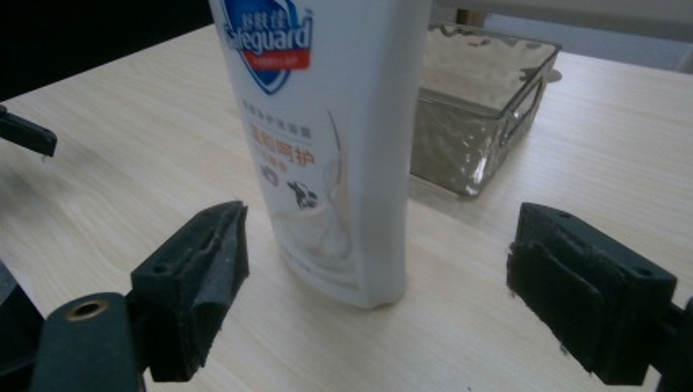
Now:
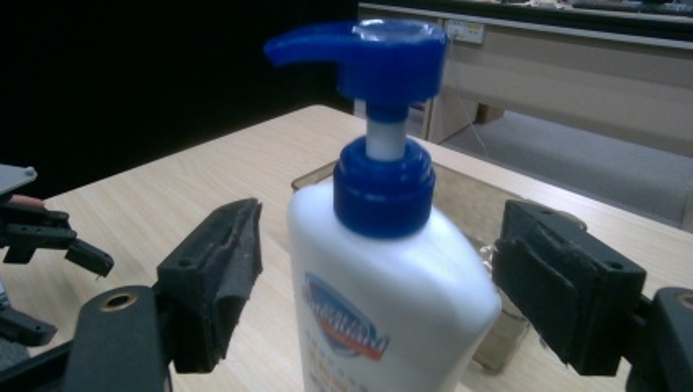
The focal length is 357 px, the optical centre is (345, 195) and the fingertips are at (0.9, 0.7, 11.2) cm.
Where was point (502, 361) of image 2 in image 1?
[476, 189]
